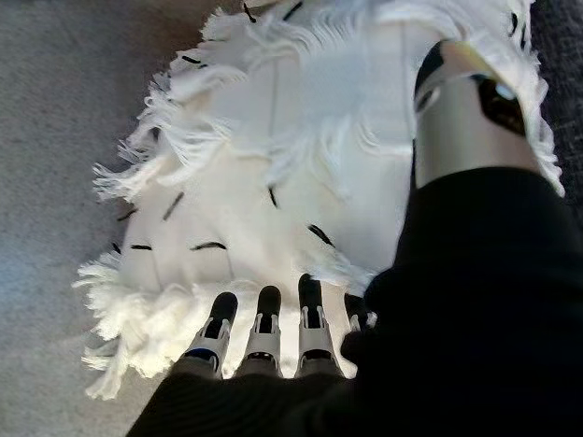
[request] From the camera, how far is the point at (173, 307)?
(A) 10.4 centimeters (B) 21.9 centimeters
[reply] (B)
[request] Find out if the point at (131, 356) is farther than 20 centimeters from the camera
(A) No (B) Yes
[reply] (B)
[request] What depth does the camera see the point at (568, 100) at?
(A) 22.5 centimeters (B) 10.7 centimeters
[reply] (A)
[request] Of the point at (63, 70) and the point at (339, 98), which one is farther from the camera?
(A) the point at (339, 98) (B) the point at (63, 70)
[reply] (B)
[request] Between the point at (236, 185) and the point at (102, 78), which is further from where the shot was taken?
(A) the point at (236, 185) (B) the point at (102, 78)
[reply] (B)
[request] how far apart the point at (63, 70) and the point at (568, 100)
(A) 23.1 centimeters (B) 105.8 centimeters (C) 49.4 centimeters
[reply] (C)
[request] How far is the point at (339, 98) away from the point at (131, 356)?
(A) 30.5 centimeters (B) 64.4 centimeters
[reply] (A)
